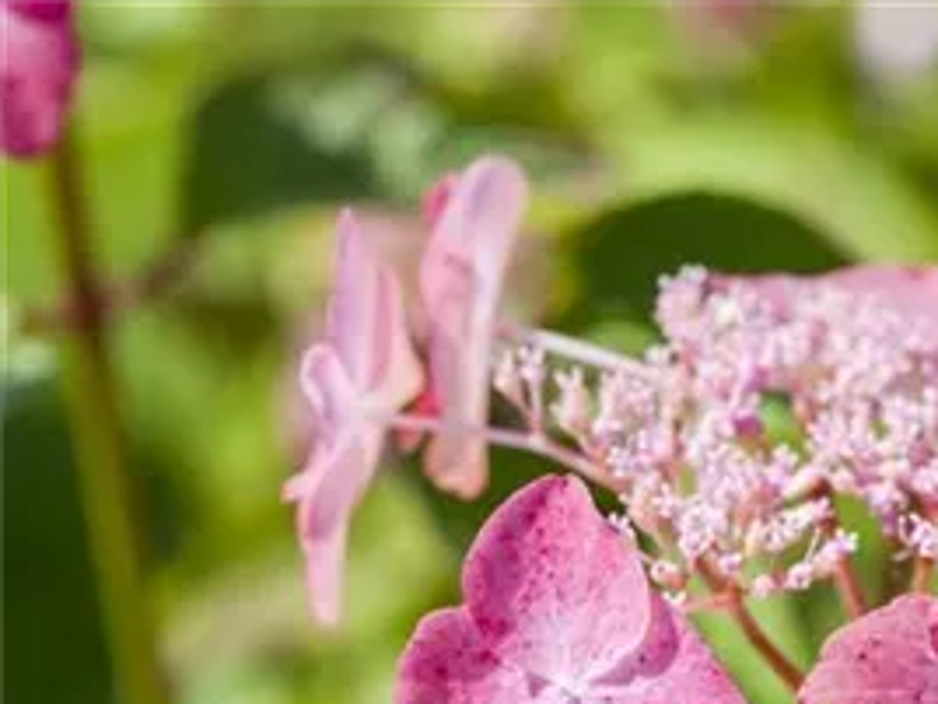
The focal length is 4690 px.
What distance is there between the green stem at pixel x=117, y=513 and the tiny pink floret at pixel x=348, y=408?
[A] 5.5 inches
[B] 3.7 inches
[B]
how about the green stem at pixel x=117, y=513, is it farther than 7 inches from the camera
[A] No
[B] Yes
[B]
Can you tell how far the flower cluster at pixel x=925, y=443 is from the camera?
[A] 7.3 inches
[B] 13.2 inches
[B]
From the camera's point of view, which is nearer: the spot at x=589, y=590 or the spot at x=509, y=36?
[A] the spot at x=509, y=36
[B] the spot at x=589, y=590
[B]
